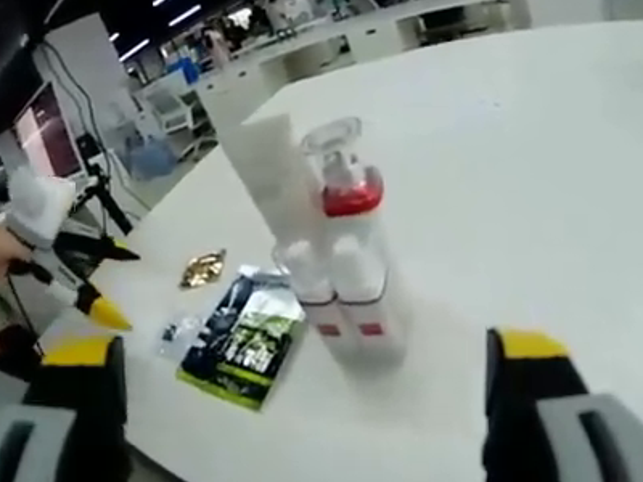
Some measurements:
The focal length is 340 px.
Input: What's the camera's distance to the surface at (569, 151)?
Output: Close to 32.4 cm.
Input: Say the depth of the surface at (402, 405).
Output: Around 21.4 cm.
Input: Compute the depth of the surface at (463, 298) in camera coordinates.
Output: Around 26.1 cm.
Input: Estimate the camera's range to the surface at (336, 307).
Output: The depth is 21.1 cm.
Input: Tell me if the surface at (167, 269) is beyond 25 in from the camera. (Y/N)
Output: N
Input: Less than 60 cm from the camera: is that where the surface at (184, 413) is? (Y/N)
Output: Y
